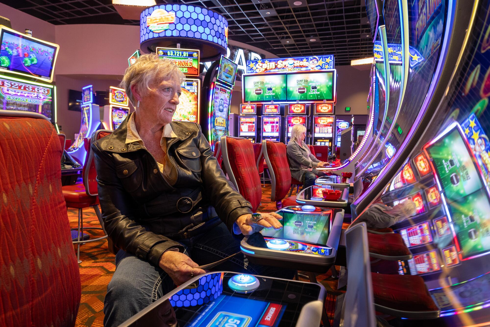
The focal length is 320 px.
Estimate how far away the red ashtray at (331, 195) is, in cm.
151.4
